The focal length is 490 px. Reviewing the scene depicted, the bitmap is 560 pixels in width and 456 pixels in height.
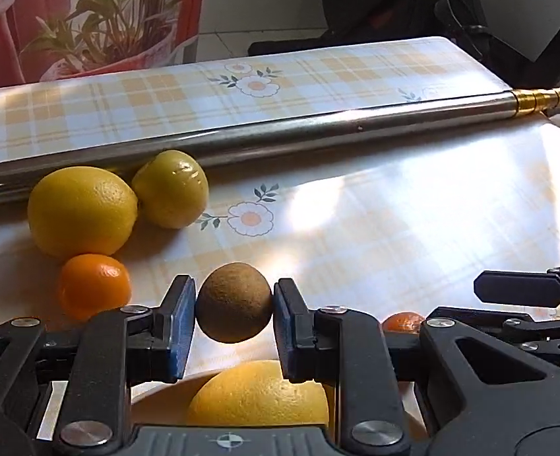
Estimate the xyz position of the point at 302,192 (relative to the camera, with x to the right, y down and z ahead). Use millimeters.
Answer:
(16, -25, 353)

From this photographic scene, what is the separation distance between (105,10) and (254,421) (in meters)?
0.780

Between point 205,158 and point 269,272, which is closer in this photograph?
point 269,272

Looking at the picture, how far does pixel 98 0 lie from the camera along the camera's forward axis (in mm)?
726

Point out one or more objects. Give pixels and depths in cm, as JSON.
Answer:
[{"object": "metal pole", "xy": [306, 127], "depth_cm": 36.2}, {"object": "plate", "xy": [161, 404], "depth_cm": 20.7}, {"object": "brown kiwi", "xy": [233, 303], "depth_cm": 14.2}, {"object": "large lemon", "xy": [259, 394], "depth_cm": 18.8}, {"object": "small orange", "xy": [95, 286], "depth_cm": 23.5}]

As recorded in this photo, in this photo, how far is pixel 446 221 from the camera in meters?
0.363

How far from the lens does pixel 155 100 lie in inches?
15.67

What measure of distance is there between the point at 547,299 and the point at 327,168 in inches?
7.59

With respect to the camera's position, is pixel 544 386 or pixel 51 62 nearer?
pixel 544 386

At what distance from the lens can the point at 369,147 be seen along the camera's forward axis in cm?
40.3

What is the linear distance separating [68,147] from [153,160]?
9.6 centimetres

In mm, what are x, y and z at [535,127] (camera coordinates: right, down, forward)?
(292, -104, 496)

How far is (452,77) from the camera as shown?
533 mm

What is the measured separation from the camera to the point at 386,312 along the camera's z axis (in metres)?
0.297

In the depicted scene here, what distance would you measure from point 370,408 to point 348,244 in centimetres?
25.9

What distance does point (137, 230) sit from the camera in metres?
0.300

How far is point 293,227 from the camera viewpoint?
329mm

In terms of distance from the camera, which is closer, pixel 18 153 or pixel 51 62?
pixel 18 153
